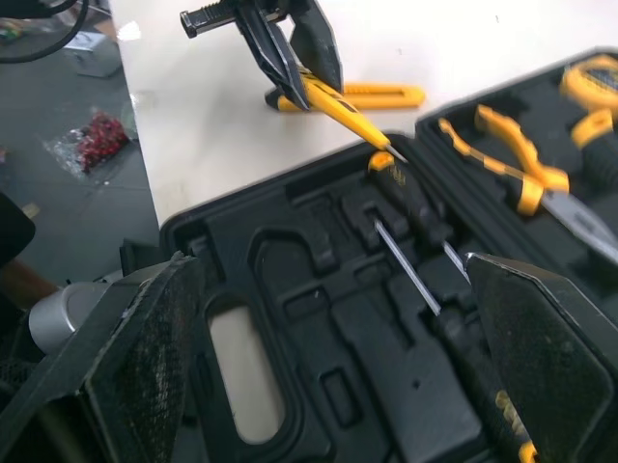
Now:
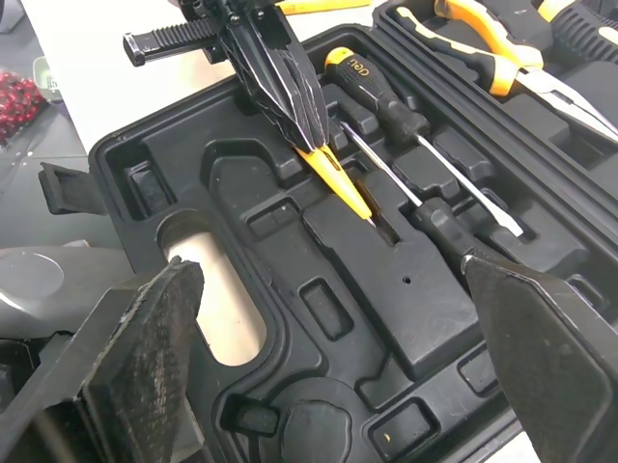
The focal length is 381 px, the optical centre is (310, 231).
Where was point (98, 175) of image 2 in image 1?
[165, 248]
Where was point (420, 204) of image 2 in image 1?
[438, 311]
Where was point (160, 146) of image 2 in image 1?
[219, 226]
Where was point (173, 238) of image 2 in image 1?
[218, 312]
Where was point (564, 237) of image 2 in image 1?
hidden
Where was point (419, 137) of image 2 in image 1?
[445, 245]
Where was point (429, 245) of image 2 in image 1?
[441, 352]
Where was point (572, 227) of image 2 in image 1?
hidden
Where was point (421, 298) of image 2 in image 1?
[427, 403]
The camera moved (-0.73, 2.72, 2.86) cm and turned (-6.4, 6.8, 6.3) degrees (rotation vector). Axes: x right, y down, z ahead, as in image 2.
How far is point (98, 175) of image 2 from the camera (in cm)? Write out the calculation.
Same point in image 1: (165, 248)
Lens distortion: small
Without the rotation = (165, 248) rotated by (6.4, -6.8, -6.3) degrees = (111, 224)
Parallax in y = 224 - 175 = 49 px
Pixels from centre = 224 - 231 = -7 px
Depth = (focal length * move down - pixels from centre * move ahead) / parallax = (381 * 2.72 - (-7) * 2.86) / 49 = (1036.32 - (-20.02)) / 49 = 1056.34 / 49 = 21.6 cm
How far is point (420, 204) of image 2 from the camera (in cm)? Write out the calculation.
Same point in image 1: (438, 311)
Lens distortion: small
Without the rotation = (438, 311) rotated by (6.4, -6.8, -6.3) degrees = (393, 254)
Parallax in y = 254 - 204 = 50 px
Pixels from centre = 254 - 231 = 23 px
Depth = (focal length * move down - pixels from centre * move ahead) / parallax = (381 * 2.72 - 23 * 2.86) / 50 = (1036.32 - 65.78) / 50 = 970.54 / 50 = 19.4 cm
